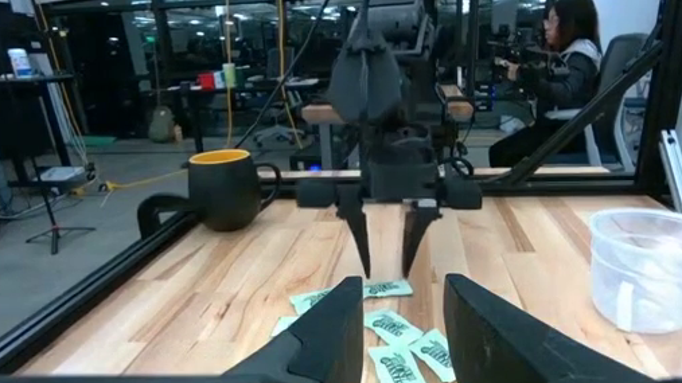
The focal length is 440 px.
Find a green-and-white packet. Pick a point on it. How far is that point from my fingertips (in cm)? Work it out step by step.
Where the fingertips would meet: at (408, 295), depth ≈ 11.0 cm
Green-and-white packet: at (398, 375), depth ≈ 34.3 cm
Forward = object depth - fingertip depth = 34.3 - 11.0 = 23.3 cm
Right of the fingertips ≈ 1.4 cm
Down from the fingertips ≈ 10.4 cm
Distance = √(forward² + right² + down²) = √(23.3² + 1.4² + 10.4²) = 25.6 cm
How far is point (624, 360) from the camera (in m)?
0.349
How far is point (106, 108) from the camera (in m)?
4.365
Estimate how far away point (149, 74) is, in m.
4.236
